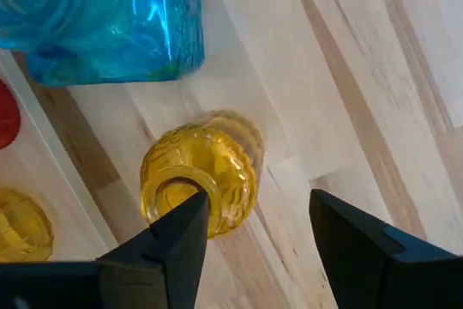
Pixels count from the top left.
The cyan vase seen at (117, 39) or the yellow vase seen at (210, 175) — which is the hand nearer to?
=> Pretty sure it's the yellow vase.
